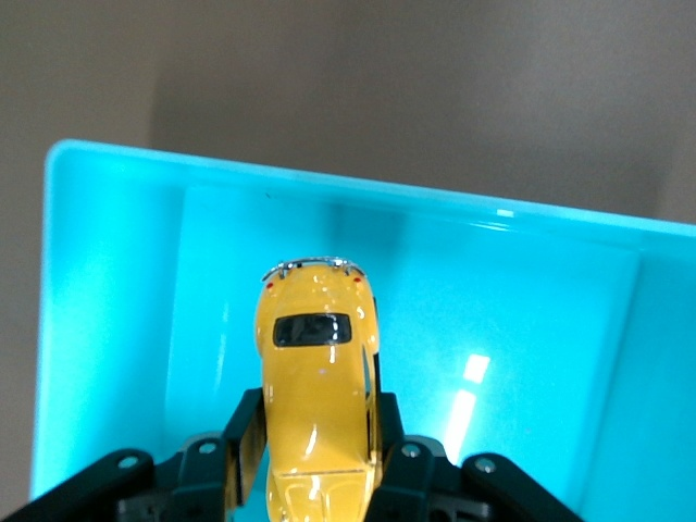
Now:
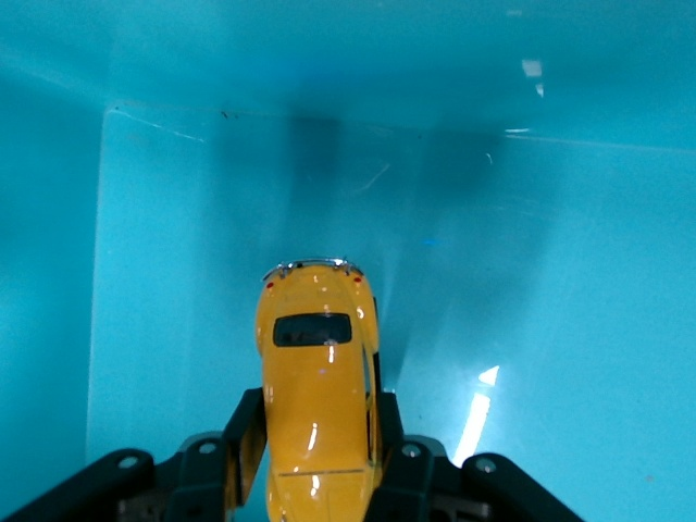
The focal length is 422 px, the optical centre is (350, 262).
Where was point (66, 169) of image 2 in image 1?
[160, 230]
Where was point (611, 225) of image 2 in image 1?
[515, 275]
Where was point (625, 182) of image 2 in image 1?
[524, 249]
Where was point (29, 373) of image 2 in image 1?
[136, 367]
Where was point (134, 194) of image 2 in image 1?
[202, 244]
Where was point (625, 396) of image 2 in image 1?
[525, 382]
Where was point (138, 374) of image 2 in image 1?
[202, 368]
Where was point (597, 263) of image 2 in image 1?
[507, 299]
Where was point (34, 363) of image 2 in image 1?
[139, 360]
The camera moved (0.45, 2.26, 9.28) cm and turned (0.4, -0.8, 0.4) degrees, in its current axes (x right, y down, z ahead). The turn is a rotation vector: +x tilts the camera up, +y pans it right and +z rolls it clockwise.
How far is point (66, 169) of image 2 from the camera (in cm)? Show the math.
Match in image 1: (160, 230)
Lens distortion: small
Without the rotation = (160, 230) rotated by (-0.4, 0.8, -0.4) degrees = (167, 234)
Shift in x = 167 - 66 = 101 px
Pixels from centre = 167 - 350 = -183 px
Depth = (focal length · move right - pixels from centre · move ahead) / shift = (422 · 0.45 - (-183) · 9.28) / 101 = (189.9 - (-1698.24)) / 101 = 1888.14 / 101 = 18.7 cm
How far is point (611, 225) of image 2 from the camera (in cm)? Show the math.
Match in image 1: (515, 275)
Lens distortion: small
Without the rotation = (515, 275) rotated by (-0.4, 0.8, -0.4) degrees = (522, 277)
Shift in x = 522 - 611 = -89 px
Pixels from centre = 522 - 350 = 172 px
Depth = (focal length · move right - pixels from centre · move ahead) / shift = (422 · 0.45 - 172 · 9.28) / (-89) = (189.9 - 1596.16) / (-89) = -1406.26 / (-89) = 15.8 cm
